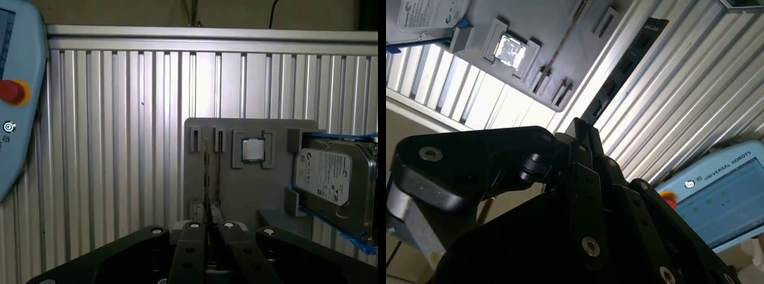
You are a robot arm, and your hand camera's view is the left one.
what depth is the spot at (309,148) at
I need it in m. 0.316 m.
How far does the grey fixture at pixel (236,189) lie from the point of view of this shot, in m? 0.363 m.
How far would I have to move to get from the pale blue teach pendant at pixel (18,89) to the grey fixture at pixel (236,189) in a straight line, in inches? 13.3 in.
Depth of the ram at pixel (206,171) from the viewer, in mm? 358 mm.
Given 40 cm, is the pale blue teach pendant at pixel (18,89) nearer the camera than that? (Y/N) Y.
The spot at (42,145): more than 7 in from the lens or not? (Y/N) Y.
